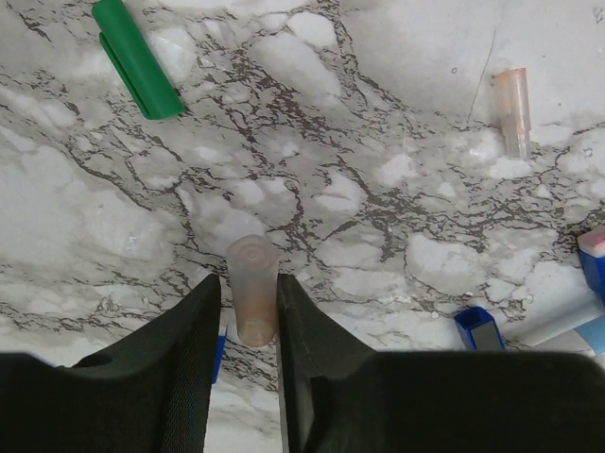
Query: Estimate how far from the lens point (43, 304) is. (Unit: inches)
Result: 6.3
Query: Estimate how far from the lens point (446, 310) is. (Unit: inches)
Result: 7.4
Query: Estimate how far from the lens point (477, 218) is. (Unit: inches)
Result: 7.0
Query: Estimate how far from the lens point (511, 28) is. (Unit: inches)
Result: 6.2
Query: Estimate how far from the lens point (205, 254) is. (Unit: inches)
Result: 6.5
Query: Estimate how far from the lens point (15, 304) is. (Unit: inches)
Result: 6.2
